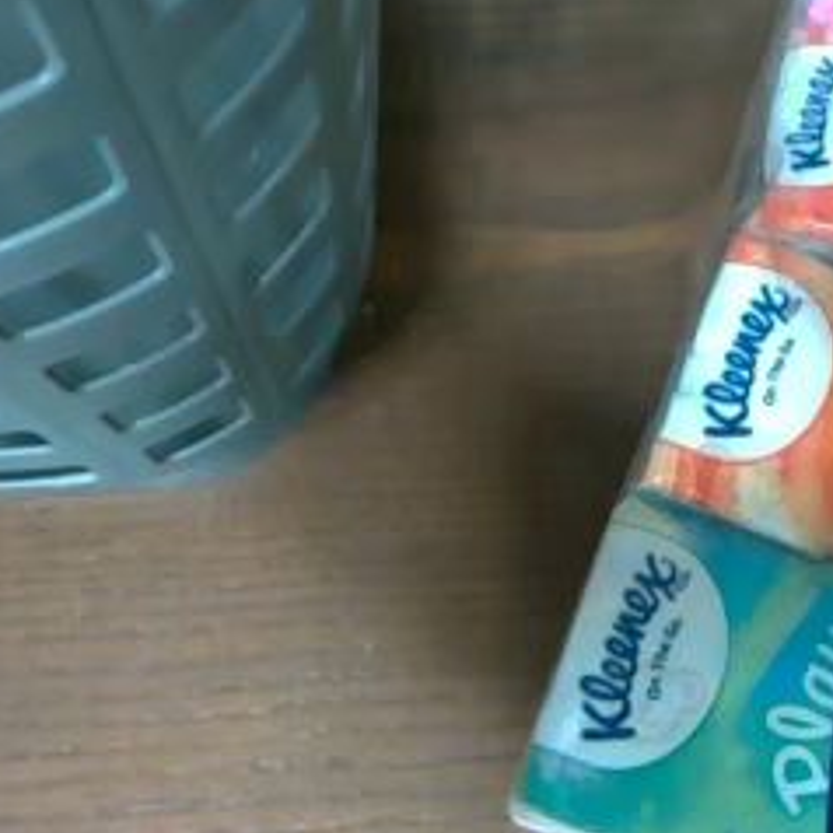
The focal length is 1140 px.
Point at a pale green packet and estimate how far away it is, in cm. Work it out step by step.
Position in the image: (680, 743)
Endpoints: (565, 655), (832, 749)
Size in pixels = √((832 − 565)² + (749 − 655)²) = 283 px
Actual size ≈ 4.2 cm
Depth = focal length × actual size / size in pixels = 1140 × 4.2 / 283 = 16.9 cm
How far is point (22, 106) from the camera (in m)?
0.100
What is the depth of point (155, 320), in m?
0.150
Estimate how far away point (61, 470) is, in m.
0.196
